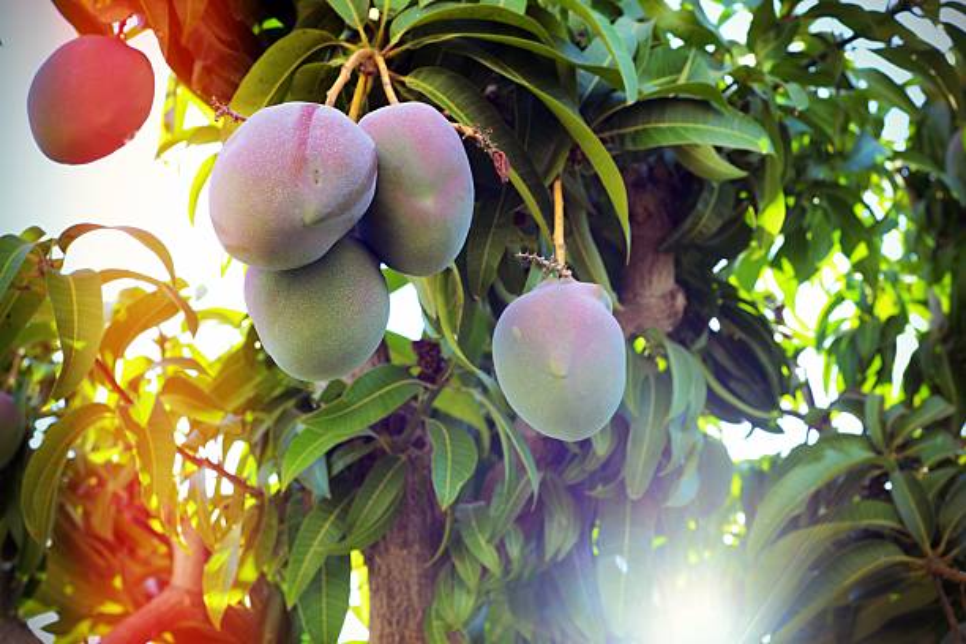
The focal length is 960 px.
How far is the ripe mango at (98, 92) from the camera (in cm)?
76.4
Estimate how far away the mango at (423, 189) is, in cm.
54.0
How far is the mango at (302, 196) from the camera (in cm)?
48.5
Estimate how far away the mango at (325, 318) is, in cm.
53.8
